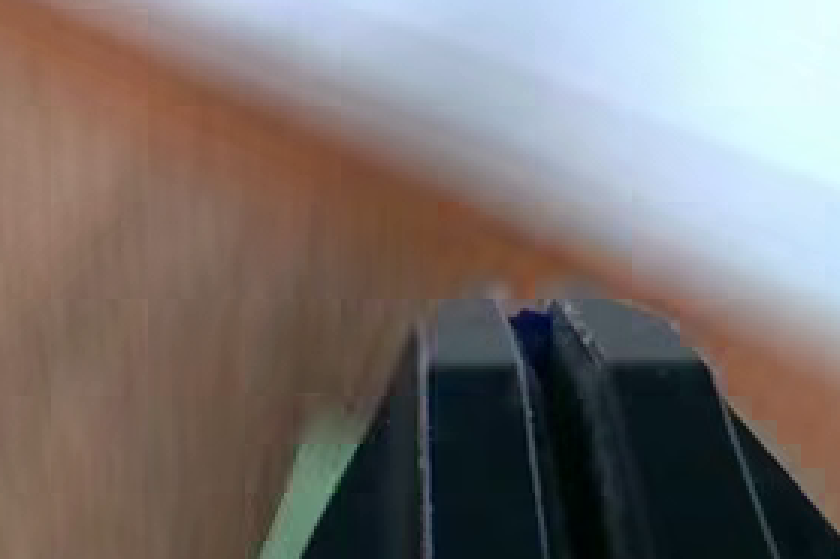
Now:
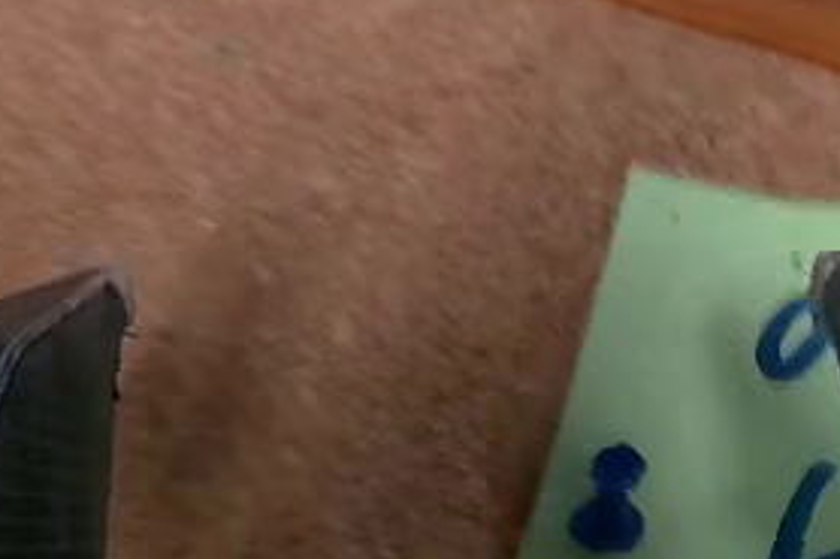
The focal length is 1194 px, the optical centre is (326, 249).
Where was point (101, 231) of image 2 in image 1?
out of view
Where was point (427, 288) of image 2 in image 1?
out of view
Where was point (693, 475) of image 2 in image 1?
out of view
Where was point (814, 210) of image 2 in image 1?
hidden
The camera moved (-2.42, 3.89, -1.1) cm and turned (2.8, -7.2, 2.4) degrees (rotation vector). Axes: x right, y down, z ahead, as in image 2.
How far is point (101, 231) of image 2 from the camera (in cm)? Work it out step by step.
In image 1: out of view, so can't triangulate
Depth ≈ 16.1 cm
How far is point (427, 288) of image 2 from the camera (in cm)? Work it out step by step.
In image 1: out of view, so can't triangulate
Depth ≈ 14.9 cm
